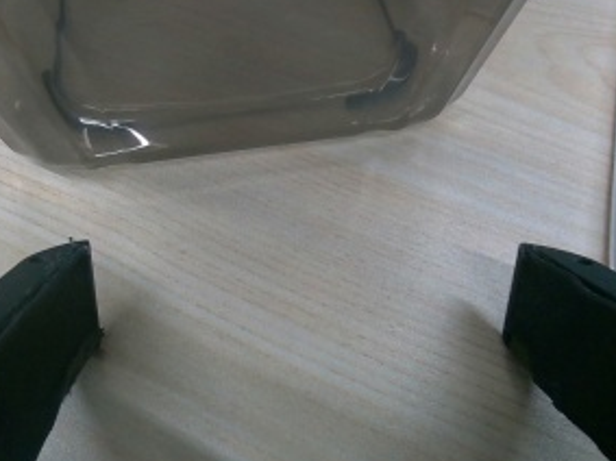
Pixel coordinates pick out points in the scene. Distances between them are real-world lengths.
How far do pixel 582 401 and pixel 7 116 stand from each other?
0.118 meters

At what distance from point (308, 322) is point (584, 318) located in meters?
0.050

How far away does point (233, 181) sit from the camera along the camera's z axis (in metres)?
0.117

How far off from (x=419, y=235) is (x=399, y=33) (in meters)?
0.066

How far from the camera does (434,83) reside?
0.137 m

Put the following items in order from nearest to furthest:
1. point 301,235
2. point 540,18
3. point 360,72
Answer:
point 301,235
point 360,72
point 540,18

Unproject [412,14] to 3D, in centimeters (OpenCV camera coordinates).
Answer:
(3.1, -6.5, 14.5)

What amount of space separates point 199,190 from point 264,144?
21 millimetres

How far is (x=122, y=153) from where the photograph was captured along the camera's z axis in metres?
0.115

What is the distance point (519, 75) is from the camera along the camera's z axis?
143 mm

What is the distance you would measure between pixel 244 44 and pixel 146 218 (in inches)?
2.39

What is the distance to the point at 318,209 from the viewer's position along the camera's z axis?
11.6 cm

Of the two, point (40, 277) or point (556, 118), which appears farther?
point (556, 118)

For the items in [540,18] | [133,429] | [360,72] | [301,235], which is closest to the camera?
[133,429]

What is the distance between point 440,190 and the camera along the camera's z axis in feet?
0.399

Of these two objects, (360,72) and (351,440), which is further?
(360,72)

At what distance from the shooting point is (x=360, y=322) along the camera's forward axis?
0.340 feet

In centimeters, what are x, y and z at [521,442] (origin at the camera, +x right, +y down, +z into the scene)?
(4.1, 4.1, 9.6)

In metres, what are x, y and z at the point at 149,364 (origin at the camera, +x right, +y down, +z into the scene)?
(-0.033, 0.028, 0.095)

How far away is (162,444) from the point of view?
0.088 meters

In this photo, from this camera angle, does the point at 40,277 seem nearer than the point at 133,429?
Yes

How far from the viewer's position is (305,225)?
11.3 centimetres
